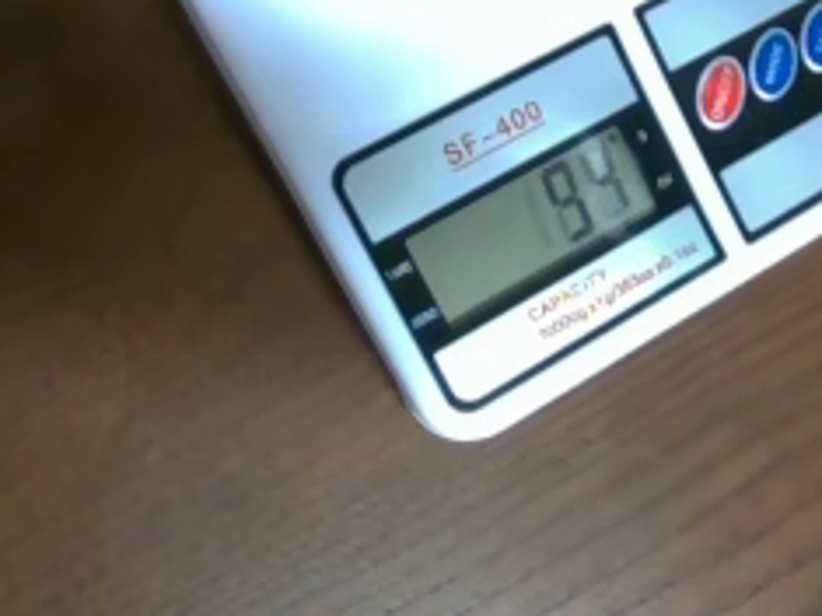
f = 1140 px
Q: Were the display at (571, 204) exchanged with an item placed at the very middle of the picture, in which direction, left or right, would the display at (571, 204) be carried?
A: left
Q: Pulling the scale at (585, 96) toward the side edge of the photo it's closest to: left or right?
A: right
